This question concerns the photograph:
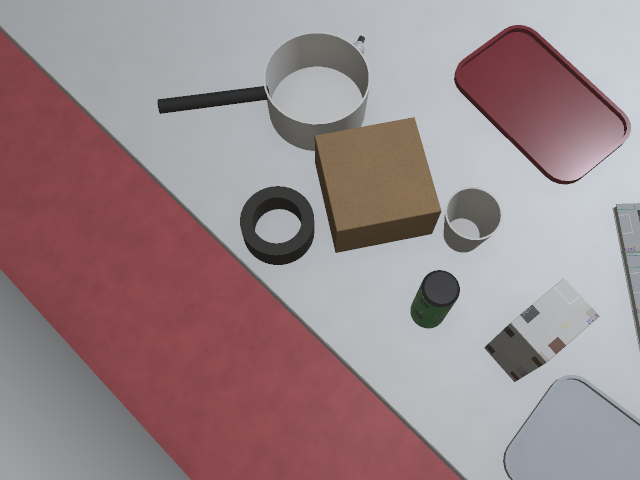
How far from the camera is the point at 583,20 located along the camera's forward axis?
1286 millimetres

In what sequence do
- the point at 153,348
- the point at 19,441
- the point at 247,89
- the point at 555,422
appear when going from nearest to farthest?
the point at 19,441, the point at 555,422, the point at 247,89, the point at 153,348

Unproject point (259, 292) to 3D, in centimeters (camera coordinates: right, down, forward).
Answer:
(-14.9, 12.9, 177.0)

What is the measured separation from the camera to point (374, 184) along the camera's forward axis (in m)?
1.070

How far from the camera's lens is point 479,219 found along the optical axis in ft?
3.706

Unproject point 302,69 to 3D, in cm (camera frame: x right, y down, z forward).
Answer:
(-3.0, -29.6, 124.7)

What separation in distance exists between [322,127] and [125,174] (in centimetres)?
91.8

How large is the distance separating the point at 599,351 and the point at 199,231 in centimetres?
105.7

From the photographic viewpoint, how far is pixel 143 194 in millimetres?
1860

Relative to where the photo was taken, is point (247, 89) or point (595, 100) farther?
point (595, 100)

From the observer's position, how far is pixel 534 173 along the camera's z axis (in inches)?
46.57

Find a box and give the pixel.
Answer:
(541, 331)

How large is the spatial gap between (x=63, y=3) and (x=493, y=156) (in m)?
0.813

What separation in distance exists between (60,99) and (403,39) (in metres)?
1.095

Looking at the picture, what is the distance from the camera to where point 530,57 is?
1.256 meters

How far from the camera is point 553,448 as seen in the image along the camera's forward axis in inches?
40.59

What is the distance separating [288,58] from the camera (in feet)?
3.939

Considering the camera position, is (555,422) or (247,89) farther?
(247,89)
